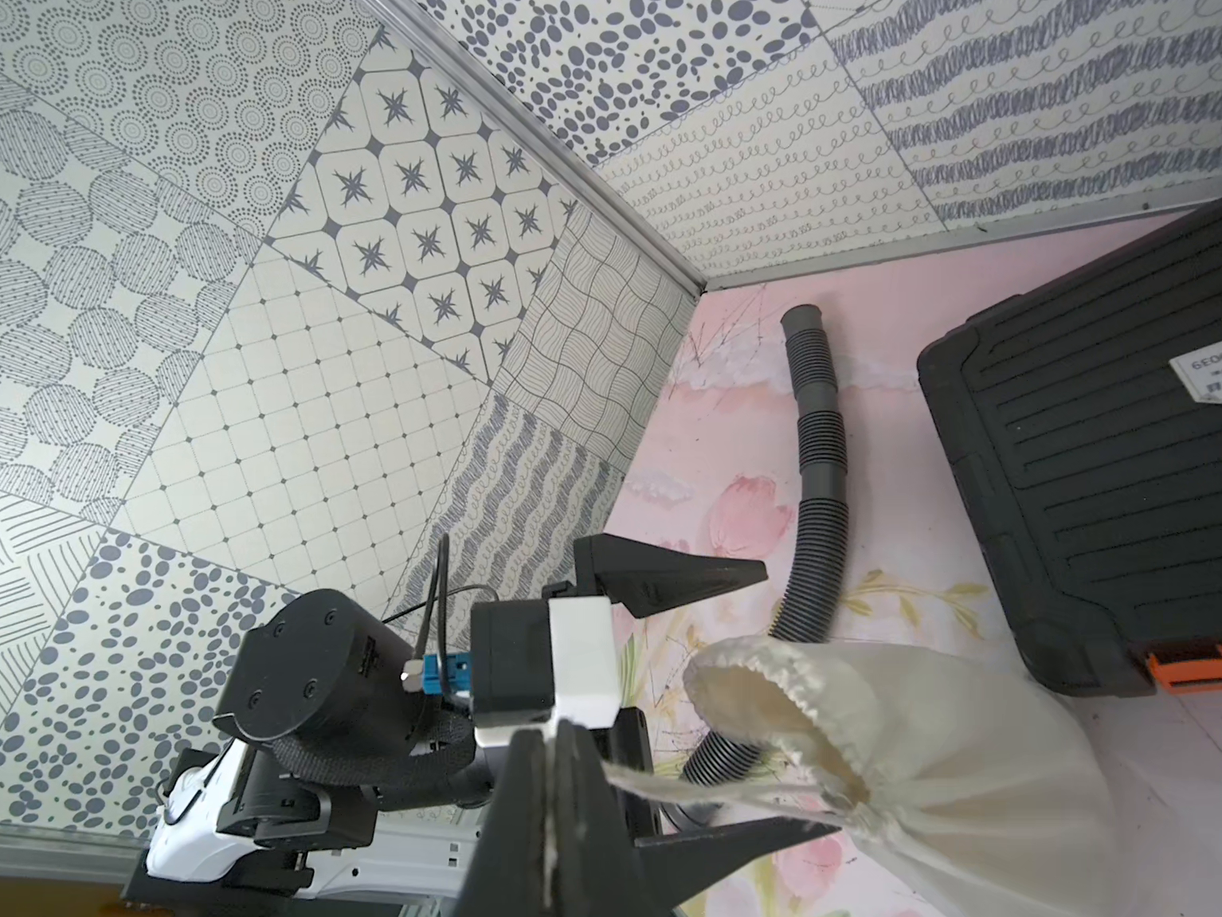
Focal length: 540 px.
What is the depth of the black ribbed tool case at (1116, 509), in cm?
35.5
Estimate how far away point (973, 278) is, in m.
0.555
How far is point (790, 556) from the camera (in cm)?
58.9
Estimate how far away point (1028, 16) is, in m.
0.403
